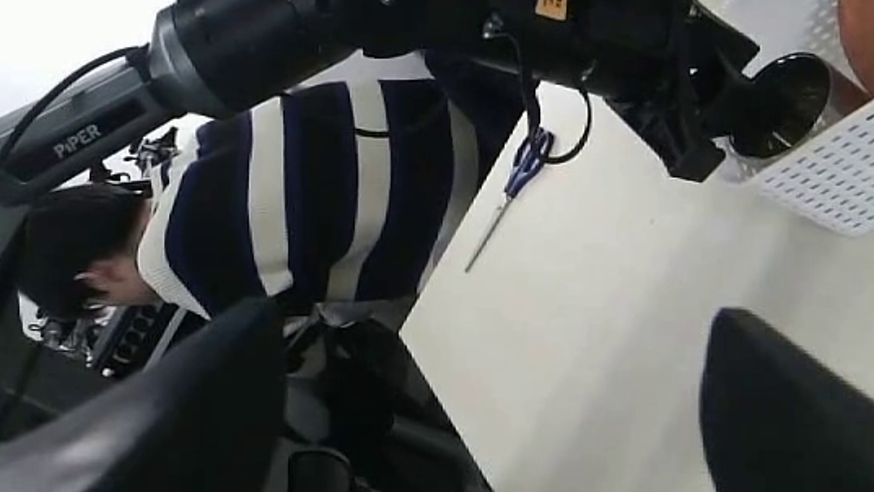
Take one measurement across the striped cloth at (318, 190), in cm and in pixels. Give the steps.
True size: about 36.6 cm
Edge pixels: (314, 87), (324, 302)
Size in pixels = sqrt((324 - 314)^2 + (302 - 87)^2) = 215 px
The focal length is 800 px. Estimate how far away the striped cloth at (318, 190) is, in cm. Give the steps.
Distance = focal length * true size / size in pixels = 800 * 36.6 / 215 = 136.2 cm
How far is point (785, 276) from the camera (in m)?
0.490
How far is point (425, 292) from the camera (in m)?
0.906
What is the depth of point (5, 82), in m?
2.649
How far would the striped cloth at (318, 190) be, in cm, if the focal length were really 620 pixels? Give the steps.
Distance = focal length * true size / size in pixels = 620 * 36.6 / 215 = 105.5 cm
